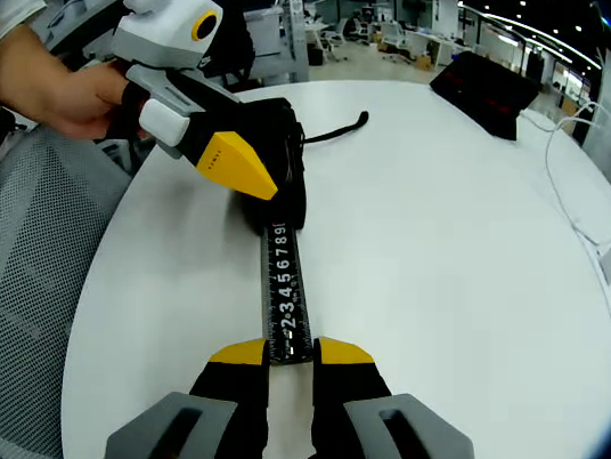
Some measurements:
Not the length, the width: how wide is the tape measure at <287, 336>? Give it in centimeters. Answer in JSON.

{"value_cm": 2.2}

Report the depth value at the tape measure at <287, 336>. Give it in centimeters. Answer in JSON.

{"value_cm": 11.1}

